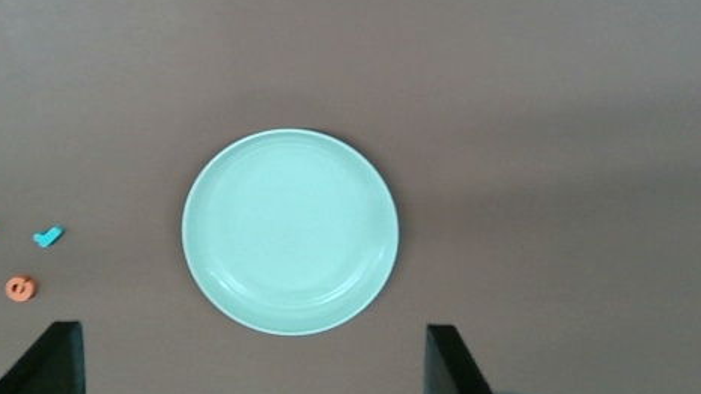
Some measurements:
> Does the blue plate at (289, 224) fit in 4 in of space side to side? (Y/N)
N
